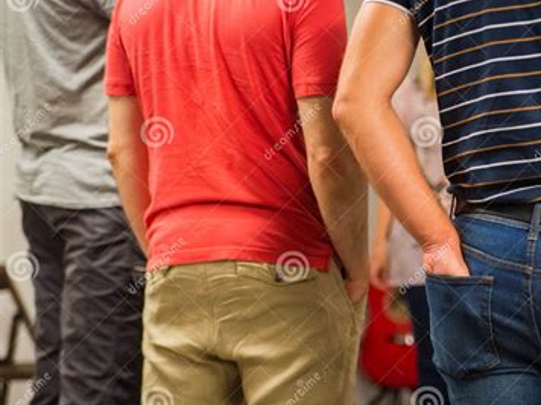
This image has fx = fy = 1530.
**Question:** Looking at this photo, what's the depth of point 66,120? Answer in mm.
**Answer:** 3082

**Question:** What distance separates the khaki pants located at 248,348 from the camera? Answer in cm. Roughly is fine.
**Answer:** 258

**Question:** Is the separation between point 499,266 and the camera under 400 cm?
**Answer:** Yes

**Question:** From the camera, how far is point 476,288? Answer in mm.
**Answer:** 2196

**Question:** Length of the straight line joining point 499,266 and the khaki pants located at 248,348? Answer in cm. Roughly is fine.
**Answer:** 57

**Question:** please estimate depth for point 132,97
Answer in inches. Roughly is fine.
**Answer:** 107

